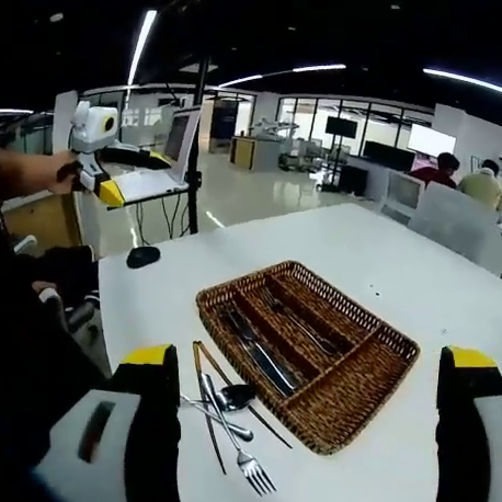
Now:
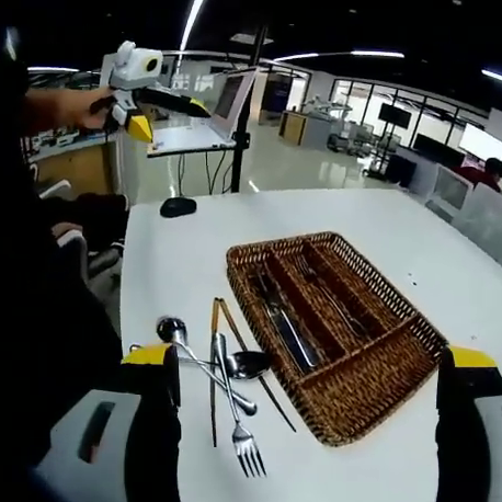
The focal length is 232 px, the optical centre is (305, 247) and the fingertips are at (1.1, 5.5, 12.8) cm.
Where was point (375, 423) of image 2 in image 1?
[360, 428]
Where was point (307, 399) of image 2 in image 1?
[293, 418]
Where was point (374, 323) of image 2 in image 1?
[342, 340]
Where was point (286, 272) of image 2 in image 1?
[253, 307]
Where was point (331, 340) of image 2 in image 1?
[305, 362]
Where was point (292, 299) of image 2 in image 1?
[263, 331]
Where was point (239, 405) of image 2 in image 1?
[236, 434]
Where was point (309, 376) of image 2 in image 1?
[292, 397]
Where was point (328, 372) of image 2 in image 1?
[307, 391]
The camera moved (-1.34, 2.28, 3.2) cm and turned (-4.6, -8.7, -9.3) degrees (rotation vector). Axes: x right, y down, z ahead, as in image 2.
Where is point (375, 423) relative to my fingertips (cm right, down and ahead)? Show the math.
Same point in image 1: (360, 428)
Lens distortion: too large to triangulate
Estimated depth: about 19.8 cm
Right of the camera: about 8.0 cm
Down from the camera: about 20.1 cm
From the fingertips = (right, down, depth) - fingertips = (8.0, 20.1, 19.8) - (1.1, 5.5, 12.8) = (6.9, 14.6, 7.0) cm
Between the fingers? no
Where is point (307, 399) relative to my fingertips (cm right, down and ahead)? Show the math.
Same point in image 1: (293, 418)
Lens distortion: too large to triangulate
Estimated depth: about 21.4 cm
Right of the camera: about 0.2 cm
Down from the camera: about 16.7 cm
From the fingertips = (right, down, depth) - fingertips = (0.2, 16.7, 21.4) - (1.1, 5.5, 12.8) = (-0.9, 11.2, 8.6) cm
Between the fingers? no
